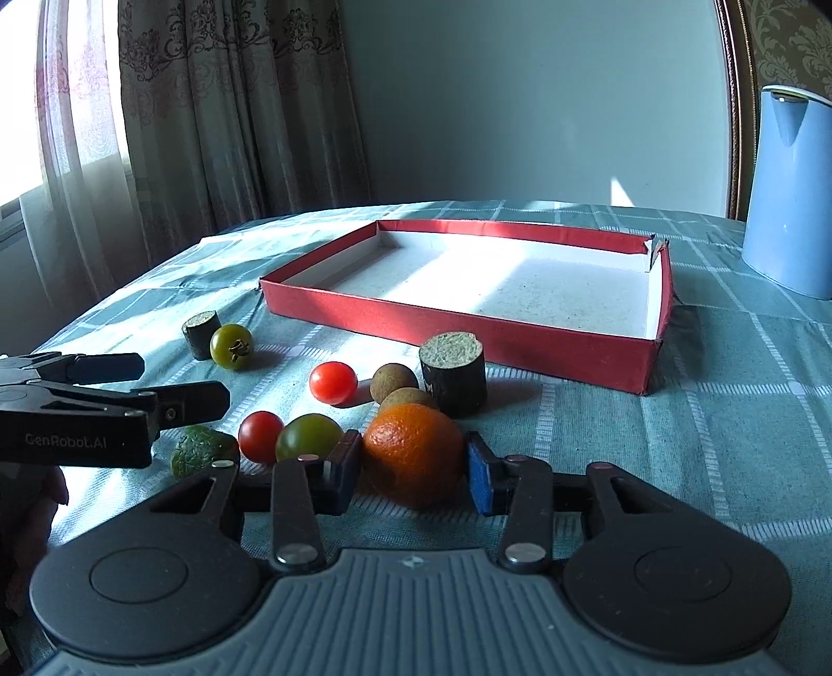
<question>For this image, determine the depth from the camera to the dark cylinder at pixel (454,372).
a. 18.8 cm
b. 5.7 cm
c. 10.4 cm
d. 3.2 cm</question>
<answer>a</answer>
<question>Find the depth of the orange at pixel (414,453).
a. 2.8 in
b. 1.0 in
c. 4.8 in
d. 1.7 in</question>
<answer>c</answer>
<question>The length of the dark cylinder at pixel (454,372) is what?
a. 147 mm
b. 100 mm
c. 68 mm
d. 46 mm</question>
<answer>d</answer>
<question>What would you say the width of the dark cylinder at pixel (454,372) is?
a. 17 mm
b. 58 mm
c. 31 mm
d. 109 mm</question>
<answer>c</answer>
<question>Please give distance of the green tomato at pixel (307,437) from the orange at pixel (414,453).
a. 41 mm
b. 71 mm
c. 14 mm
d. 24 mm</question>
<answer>a</answer>
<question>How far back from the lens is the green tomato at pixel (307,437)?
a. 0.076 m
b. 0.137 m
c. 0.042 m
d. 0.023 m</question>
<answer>b</answer>
